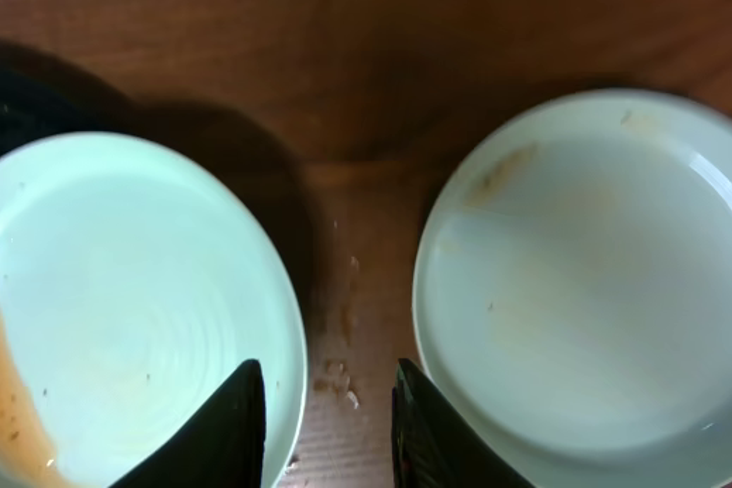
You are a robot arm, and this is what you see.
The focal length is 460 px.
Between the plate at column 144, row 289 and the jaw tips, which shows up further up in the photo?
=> The plate at column 144, row 289 is further up in the photo.
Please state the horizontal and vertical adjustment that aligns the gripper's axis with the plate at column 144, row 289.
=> Move 9 cm to the left and 4 cm down.
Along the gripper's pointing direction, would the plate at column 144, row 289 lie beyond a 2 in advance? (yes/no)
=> yes
